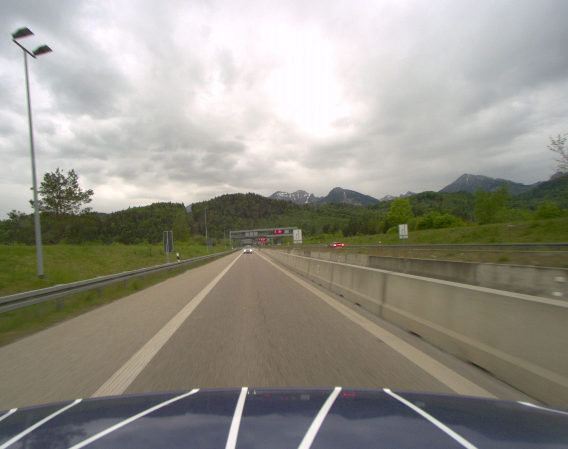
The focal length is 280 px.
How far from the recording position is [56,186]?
21.4 metres

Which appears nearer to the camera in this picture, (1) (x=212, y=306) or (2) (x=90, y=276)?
(1) (x=212, y=306)

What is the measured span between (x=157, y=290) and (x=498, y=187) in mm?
46500

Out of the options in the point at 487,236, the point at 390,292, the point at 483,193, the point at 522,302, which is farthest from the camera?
the point at 483,193

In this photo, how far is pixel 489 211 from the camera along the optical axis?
1714 inches

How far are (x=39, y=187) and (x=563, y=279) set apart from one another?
31.2 metres

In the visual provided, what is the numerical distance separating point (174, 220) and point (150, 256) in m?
51.2

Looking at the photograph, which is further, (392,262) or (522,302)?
(392,262)

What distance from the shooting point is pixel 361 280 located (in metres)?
6.85

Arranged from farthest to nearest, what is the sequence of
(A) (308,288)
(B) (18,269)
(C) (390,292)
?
1. (B) (18,269)
2. (A) (308,288)
3. (C) (390,292)

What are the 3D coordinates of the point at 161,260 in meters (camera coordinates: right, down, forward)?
(-12.61, 3.65, 26.39)

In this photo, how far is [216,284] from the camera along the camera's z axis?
1180cm

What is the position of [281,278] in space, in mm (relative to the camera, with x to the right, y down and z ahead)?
(-241, 2698, 13657)

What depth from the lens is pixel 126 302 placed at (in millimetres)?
8084

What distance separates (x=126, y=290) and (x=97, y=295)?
73.6 inches

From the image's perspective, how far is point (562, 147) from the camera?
2839cm

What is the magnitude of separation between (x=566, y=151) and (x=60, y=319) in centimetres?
3747

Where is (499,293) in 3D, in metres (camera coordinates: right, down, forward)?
(5.45, 1.84, 7.89)

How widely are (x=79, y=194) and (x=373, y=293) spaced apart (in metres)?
26.8

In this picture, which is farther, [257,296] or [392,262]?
[392,262]

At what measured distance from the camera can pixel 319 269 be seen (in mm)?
10698

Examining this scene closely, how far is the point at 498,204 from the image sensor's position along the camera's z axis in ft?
137

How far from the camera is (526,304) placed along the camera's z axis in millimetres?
7064
